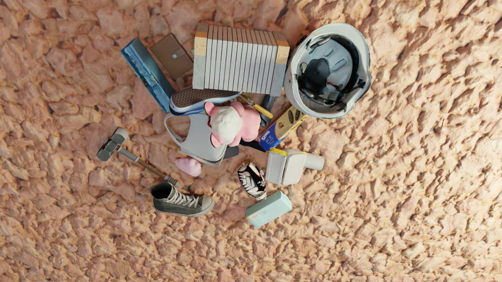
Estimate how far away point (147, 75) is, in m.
1.062
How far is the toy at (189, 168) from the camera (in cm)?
128.0
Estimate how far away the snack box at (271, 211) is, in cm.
139.3
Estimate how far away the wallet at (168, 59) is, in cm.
109.3
